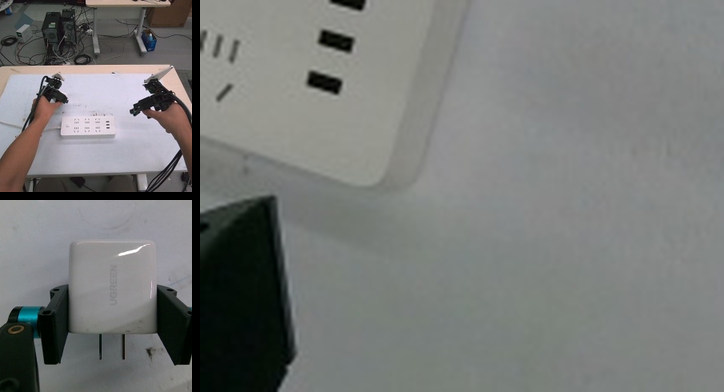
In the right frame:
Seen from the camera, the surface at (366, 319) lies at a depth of 0.27m.
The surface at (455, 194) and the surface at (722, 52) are 0.10m apart.
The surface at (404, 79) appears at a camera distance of 0.23m.
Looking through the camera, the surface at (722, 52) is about 0.23m away.
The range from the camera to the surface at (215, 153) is 0.29m.
